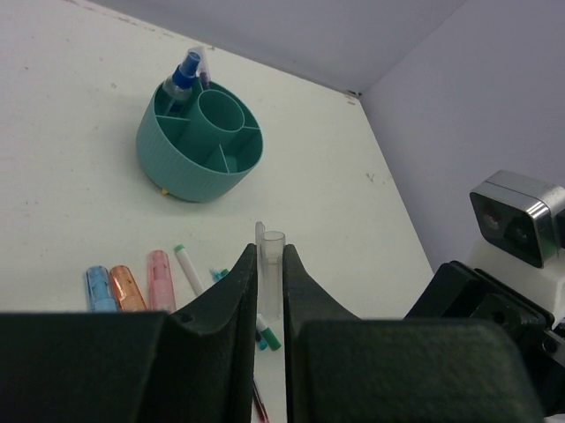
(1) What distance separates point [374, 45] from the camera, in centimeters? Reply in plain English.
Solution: The camera sees point [374, 45] at a depth of 82.7 centimeters.
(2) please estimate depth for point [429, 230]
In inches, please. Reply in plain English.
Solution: Point [429, 230] is at a depth of 32.5 inches.
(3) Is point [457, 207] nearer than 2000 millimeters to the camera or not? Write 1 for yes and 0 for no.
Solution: 1
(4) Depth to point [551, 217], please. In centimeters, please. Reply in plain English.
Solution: Looking through the camera, point [551, 217] is about 16.0 centimeters away.
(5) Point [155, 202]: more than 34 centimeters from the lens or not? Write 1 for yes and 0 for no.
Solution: 1
